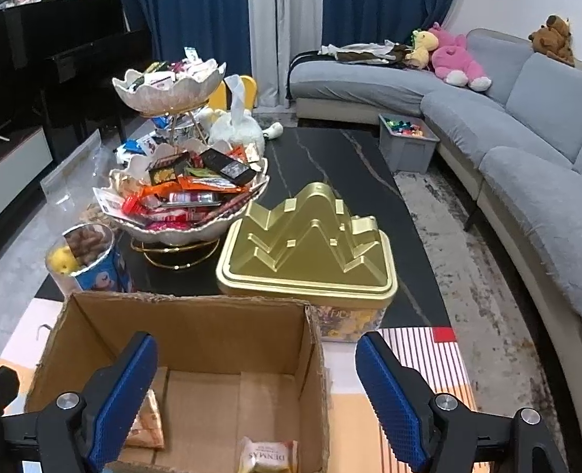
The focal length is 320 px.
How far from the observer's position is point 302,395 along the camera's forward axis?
30.7 cm

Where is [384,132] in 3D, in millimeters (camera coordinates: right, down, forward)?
(507, -547, 1619)

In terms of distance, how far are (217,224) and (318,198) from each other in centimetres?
15.9

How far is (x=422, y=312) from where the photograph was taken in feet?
1.492

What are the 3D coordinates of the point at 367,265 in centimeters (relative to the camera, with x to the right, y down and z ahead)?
(8.3, 3.1, 34.3)

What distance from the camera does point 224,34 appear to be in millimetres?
2047

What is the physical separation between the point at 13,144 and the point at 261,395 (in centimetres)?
160.8

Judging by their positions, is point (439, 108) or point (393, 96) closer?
point (439, 108)

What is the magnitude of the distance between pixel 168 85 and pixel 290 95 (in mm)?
1609

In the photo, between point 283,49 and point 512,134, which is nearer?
point 512,134

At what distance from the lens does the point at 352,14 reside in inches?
79.78

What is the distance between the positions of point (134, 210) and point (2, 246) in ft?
4.213

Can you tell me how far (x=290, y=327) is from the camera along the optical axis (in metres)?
0.292

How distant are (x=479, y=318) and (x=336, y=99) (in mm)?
1331

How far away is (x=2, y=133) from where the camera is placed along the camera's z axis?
1.128m

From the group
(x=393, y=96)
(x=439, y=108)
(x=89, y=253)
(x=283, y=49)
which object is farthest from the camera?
(x=283, y=49)

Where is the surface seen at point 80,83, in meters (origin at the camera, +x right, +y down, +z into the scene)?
(-1.203, -0.918, 1.449)

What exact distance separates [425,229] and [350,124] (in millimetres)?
872

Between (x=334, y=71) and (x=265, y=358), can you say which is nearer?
(x=265, y=358)

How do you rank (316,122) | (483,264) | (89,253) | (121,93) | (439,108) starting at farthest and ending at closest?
1. (316,122)
2. (439,108)
3. (483,264)
4. (121,93)
5. (89,253)

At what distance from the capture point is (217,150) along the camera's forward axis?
572 millimetres

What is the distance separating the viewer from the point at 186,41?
6.693 ft

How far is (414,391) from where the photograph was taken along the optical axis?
3.25 inches
